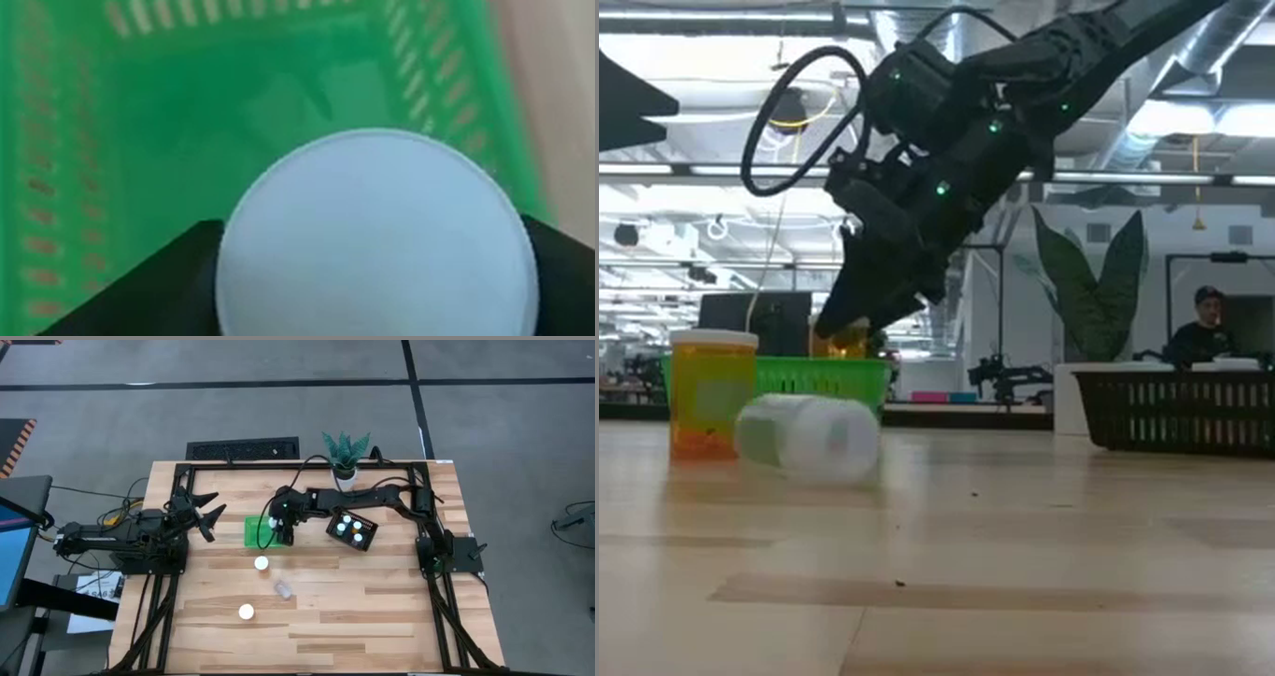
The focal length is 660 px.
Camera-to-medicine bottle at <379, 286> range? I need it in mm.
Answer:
About 86 millimetres.
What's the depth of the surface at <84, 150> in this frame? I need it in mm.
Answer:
About 172 millimetres.
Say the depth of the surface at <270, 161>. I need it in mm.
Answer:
About 188 millimetres.
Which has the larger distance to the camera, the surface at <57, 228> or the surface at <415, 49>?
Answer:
The surface at <415, 49>.
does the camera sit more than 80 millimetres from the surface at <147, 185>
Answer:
Yes.
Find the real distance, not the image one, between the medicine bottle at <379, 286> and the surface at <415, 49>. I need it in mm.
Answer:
About 103 millimetres.
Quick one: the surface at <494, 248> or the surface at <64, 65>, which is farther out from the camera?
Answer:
The surface at <64, 65>.
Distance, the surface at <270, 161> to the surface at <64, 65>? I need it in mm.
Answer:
About 61 millimetres.
